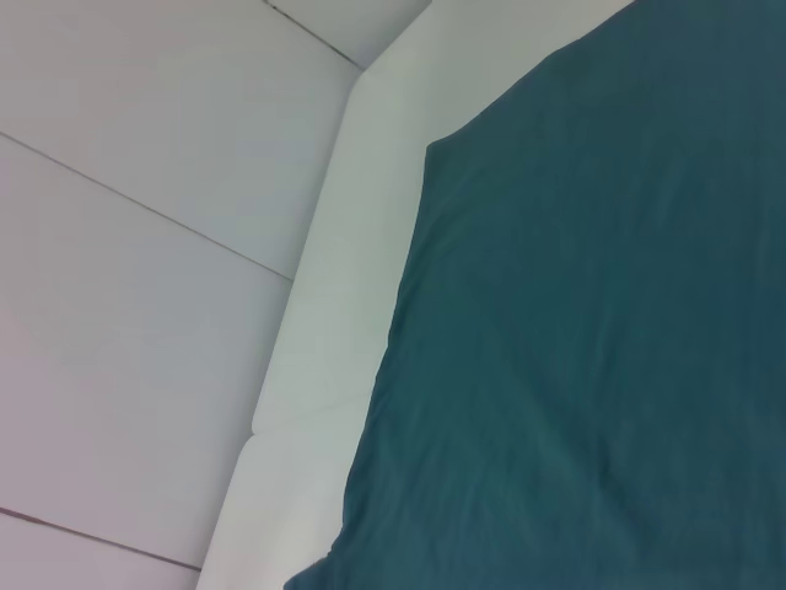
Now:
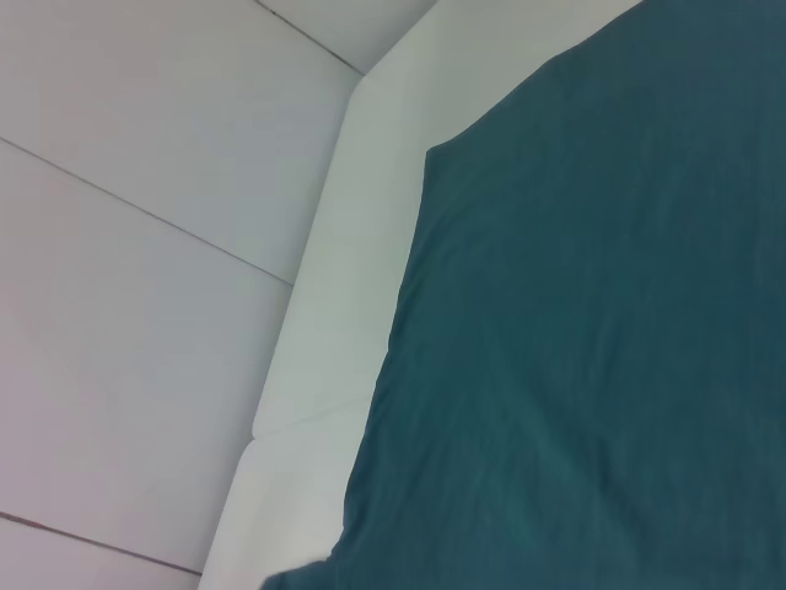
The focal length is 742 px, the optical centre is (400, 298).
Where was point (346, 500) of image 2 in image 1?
[346, 497]
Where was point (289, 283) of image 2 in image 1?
[289, 279]
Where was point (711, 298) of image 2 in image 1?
[712, 293]
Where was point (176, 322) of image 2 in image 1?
[175, 318]
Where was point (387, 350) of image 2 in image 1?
[386, 346]
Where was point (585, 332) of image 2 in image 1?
[585, 328]
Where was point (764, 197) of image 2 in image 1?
[765, 191]
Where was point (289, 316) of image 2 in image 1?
[288, 312]
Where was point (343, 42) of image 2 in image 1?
[343, 37]
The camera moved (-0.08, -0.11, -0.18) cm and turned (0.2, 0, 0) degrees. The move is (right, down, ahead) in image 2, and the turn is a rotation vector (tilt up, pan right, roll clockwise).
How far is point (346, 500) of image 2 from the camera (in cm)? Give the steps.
Match in image 1: (346, 497)
Lens distortion: small
Corrected for the turn = (346, 497) rotated by (-0.2, 0, 0) degrees = (346, 500)
Parallax in x = 346 - 346 = 0 px, too small to triangulate
Estimated depth ≈ 61.3 cm
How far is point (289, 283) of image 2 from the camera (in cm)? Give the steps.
Match in image 1: (289, 279)
Lens distortion: small
Corrected for the turn = (289, 279) rotated by (-0.2, 0, 0) degrees = (289, 282)
Parallax in y = 282 - 283 = -1 px, too small to triangulate
Estimated depth ≈ 100.4 cm
